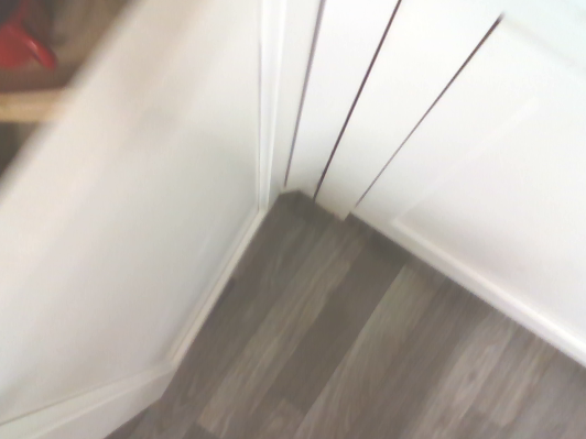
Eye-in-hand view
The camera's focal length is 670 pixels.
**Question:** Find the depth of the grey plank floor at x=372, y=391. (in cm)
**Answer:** 101.1 cm

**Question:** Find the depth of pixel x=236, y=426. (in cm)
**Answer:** 99.0 cm

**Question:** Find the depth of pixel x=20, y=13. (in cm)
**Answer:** 52.1 cm

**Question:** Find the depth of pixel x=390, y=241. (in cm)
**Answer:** 104.1 cm

